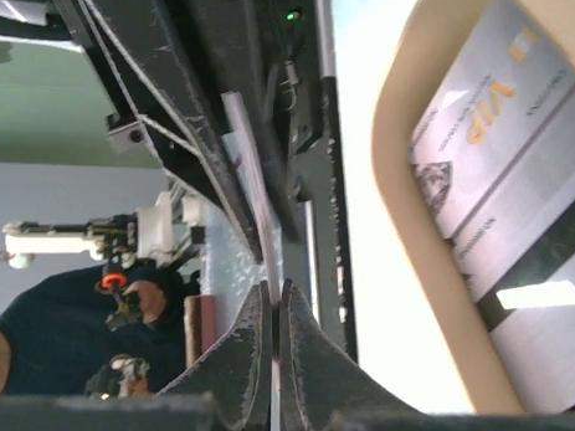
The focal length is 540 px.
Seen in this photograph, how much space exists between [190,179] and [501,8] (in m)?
0.128

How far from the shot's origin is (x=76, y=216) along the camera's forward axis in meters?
2.076

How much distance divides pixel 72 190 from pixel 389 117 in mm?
2065

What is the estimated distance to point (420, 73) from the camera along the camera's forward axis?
234mm

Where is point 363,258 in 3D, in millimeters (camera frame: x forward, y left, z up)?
(352, -50, -29)

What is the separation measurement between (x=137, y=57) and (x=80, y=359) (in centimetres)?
113.9

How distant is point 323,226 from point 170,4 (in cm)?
26.5

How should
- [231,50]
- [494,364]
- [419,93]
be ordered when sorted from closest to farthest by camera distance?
1. [231,50]
2. [494,364]
3. [419,93]

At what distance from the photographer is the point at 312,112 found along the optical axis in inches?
16.36

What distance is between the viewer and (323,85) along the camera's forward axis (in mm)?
408

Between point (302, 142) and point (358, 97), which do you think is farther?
point (302, 142)

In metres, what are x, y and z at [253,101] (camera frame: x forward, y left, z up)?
(0.159, 0.010, 0.033)

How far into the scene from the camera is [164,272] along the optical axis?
46.26 inches

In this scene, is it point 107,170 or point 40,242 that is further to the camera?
point 107,170

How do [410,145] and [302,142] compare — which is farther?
[302,142]

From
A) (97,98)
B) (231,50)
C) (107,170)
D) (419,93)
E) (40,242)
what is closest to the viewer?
(231,50)

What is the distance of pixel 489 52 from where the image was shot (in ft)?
0.647

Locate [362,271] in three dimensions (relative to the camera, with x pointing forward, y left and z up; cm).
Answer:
(35.2, -4.9, -3.7)

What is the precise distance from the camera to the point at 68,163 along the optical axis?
2161mm

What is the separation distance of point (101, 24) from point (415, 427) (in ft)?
0.527

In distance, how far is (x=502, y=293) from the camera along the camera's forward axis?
190mm

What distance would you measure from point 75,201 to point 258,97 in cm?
210.3

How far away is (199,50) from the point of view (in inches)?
6.41
